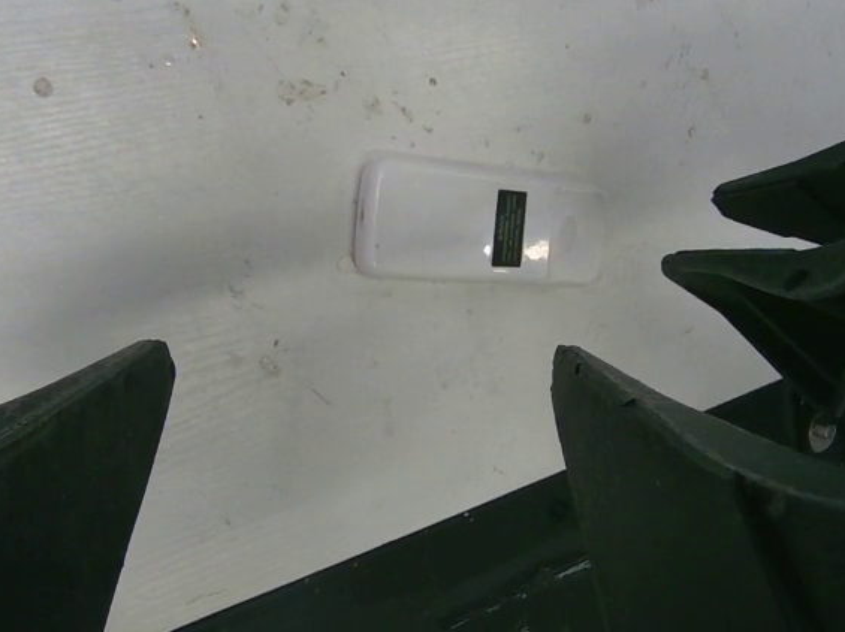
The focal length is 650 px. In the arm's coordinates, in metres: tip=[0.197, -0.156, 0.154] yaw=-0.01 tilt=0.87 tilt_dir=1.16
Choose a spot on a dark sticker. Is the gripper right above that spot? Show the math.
Dark sticker: pixel (510, 199)
Going straight down, the gripper lands at: (231, 285)
Error right in the image ≈ 0.131 m
Error up in the image ≈ 0.038 m
Image right, in the arm's axes = (cos(yaw), sin(yaw)) = (cos(-0.01), sin(-0.01)) = (1.000, -0.010)
Image up, in the arm's axes = (-sin(yaw), cos(yaw)) = (0.010, 1.000)
Move = error right * image right + error up * image up = 0.131 * (1.000, -0.010) + 0.038 * (0.010, 1.000) = (0.131, 0.037) m
Target = tip + move = (0.197, -0.156) + (0.131, 0.037) = (0.328, -0.119) m
Distance to move = sqrt(0.131^2 + 0.037^2) = 0.136 m
Lined up (within 0.02 m)? 0.136 >= 0.02, so no
